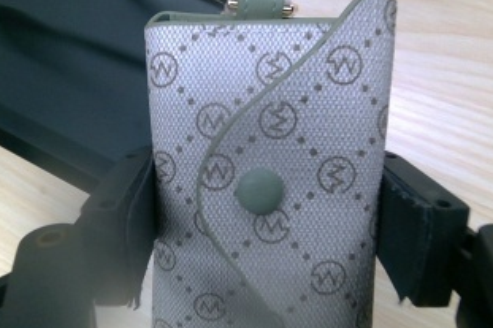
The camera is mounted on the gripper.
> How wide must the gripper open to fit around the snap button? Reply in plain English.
The snap button is approximately 0.011 m in width.
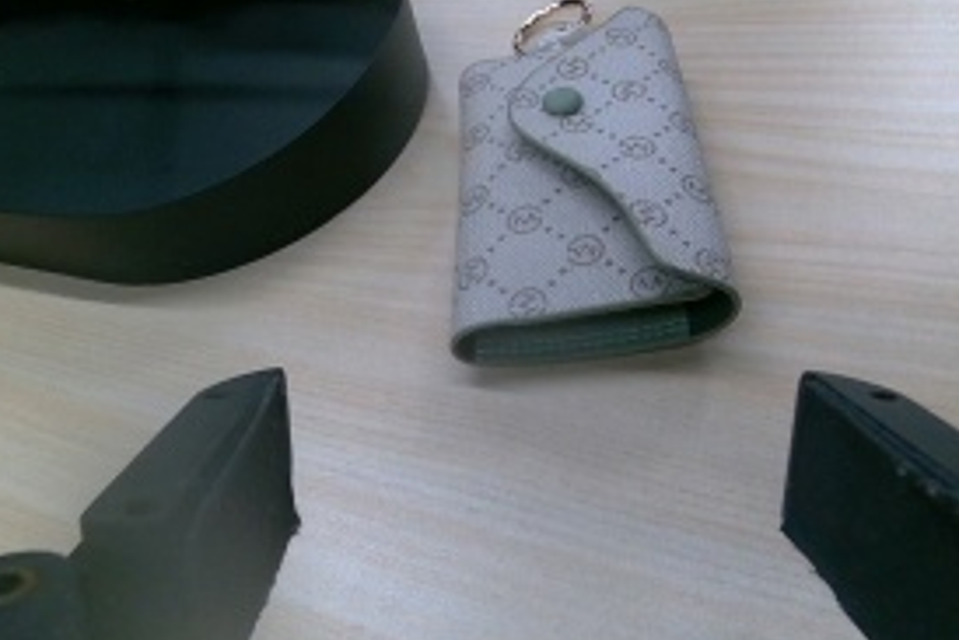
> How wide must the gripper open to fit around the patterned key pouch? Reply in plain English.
The patterned key pouch is approximately 0.062 m in width.
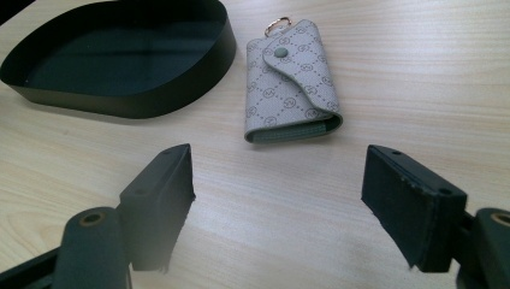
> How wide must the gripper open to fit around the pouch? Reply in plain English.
The pouch is approximately 0.063 m in width.
